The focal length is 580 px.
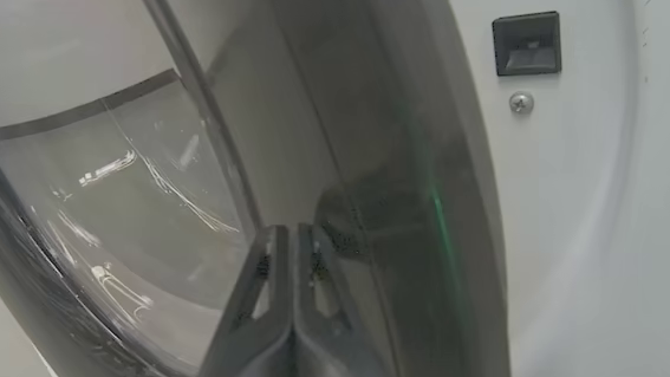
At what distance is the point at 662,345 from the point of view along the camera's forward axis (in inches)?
8.83

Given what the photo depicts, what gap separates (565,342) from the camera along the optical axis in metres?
0.246

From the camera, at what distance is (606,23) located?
0.184 metres

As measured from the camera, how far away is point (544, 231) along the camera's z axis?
0.779 feet

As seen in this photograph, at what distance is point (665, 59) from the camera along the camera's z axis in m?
0.171

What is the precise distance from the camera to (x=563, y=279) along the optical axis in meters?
0.239

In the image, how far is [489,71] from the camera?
214 millimetres

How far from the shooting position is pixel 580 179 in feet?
0.714

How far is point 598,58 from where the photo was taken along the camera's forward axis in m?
0.192
